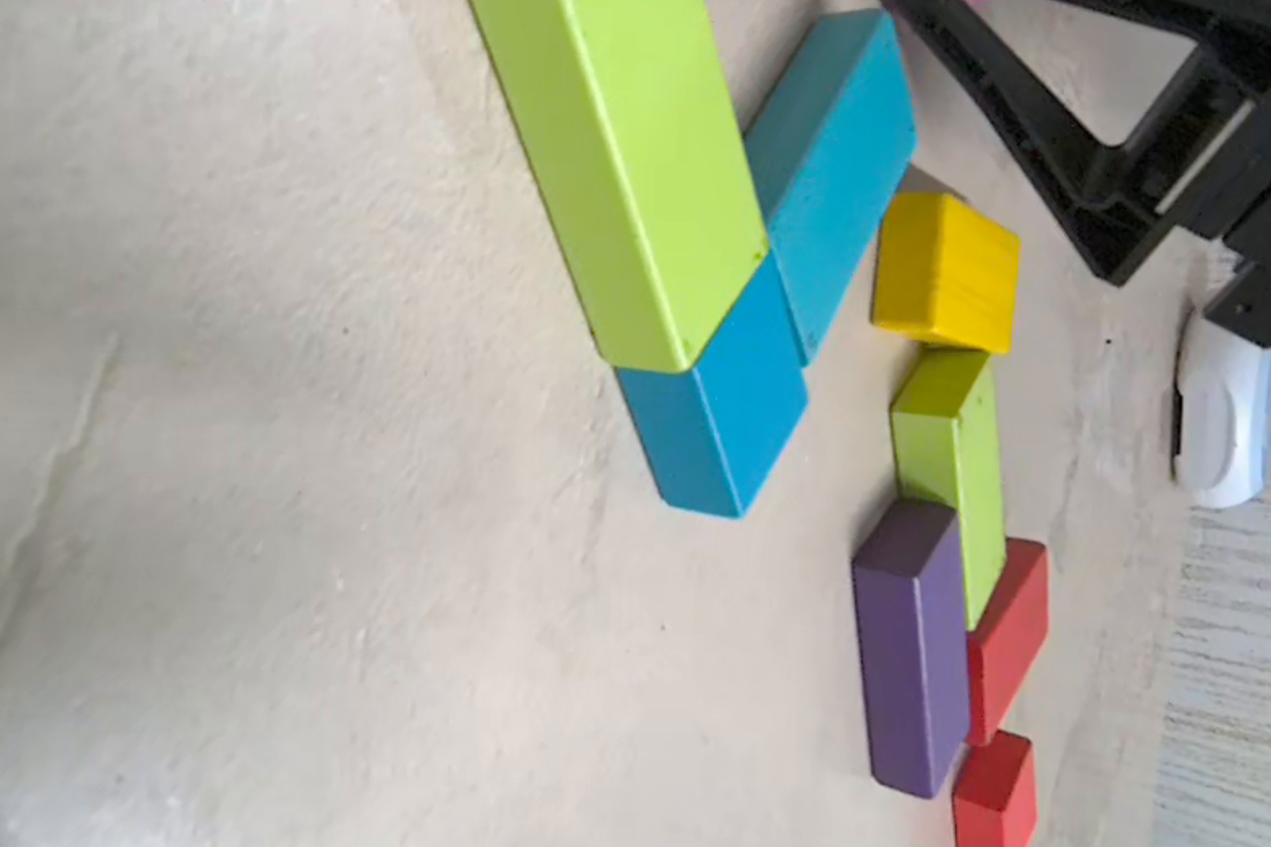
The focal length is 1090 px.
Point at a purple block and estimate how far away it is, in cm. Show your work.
Pixel: (915, 548)
Opposite edges: (903, 499), (923, 798)
Apparent size = √((923 − 903)² + (798 − 499)²) = 300 px
Real size ≈ 6.7 cm
Distance = focal length × real size ÷ apparent size = 1090 × 6.7 ÷ 300 = 24.3 cm
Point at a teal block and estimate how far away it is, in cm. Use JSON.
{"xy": [829, 136], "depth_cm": 17.8}
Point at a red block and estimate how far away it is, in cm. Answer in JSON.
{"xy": [991, 784], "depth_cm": 30.9}
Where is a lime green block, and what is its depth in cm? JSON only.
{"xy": [591, 0], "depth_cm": 12.6}
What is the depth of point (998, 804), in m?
0.305
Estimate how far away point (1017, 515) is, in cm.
33.3
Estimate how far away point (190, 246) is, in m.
0.104
